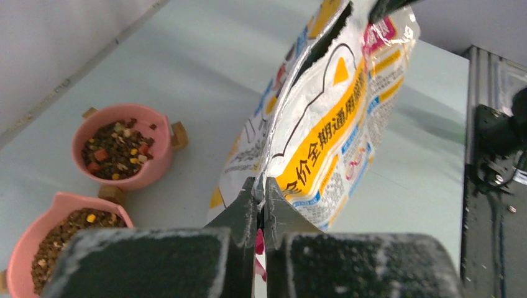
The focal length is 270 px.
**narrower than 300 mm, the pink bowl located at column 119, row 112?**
Yes.

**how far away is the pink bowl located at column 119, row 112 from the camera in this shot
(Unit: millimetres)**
402

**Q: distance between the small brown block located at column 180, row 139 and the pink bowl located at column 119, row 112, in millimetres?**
99

